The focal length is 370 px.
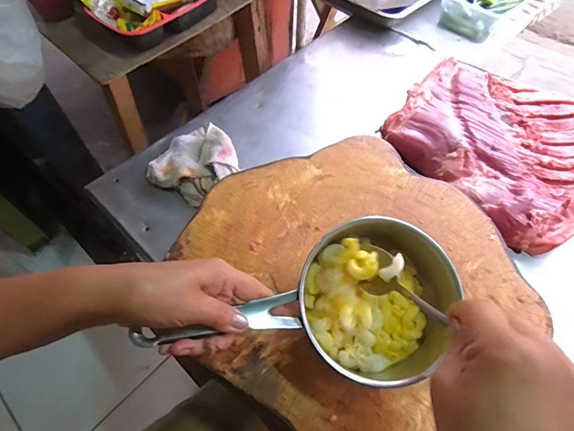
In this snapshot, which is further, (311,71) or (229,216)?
(311,71)

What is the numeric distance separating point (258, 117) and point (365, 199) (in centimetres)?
30.8

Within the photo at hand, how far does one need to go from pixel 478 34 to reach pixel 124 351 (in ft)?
4.007

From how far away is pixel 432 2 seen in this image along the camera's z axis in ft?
2.873

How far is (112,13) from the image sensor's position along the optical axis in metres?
0.588

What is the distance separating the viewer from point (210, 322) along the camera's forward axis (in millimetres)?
308

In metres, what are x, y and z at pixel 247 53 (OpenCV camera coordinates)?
(-0.091, -0.365, 0.825)

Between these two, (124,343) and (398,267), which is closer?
(398,267)

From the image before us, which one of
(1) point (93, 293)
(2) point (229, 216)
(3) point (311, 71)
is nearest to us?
(1) point (93, 293)

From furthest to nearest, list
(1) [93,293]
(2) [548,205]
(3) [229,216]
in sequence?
(2) [548,205]
(3) [229,216]
(1) [93,293]

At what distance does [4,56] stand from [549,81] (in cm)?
224.8

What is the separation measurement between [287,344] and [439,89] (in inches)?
21.80

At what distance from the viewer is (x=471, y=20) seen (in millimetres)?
848

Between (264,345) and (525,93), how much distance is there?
0.651m

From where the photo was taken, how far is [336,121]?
2.335 feet

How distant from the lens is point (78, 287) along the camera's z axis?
10.87 inches

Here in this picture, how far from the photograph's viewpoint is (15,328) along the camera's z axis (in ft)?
0.929

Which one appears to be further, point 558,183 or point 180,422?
point 558,183

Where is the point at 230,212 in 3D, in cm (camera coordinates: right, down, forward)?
(-7.5, -0.4, 49.7)

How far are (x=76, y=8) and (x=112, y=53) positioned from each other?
127 mm

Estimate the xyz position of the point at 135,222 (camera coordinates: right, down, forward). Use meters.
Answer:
(-0.239, 0.011, 0.588)

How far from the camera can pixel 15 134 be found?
3.390 feet

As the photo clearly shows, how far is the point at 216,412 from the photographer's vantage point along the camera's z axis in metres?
0.517
